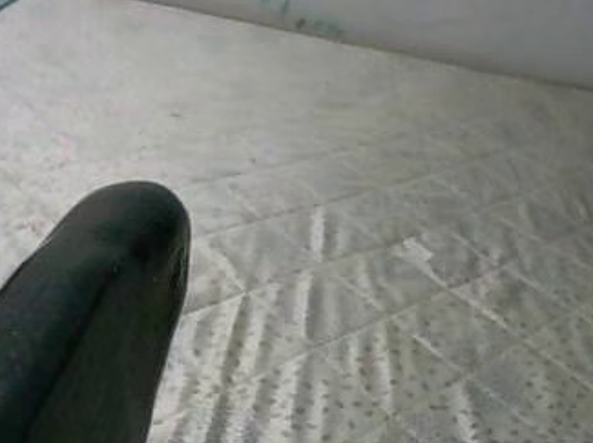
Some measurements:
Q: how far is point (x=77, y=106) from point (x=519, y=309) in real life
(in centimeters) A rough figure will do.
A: around 61cm
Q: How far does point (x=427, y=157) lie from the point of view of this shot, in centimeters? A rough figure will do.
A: around 102cm
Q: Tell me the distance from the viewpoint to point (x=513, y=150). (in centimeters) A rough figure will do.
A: around 108cm
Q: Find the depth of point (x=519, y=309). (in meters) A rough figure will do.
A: around 0.76m
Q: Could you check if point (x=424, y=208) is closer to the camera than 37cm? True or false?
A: false
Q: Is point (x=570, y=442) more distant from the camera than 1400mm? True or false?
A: false
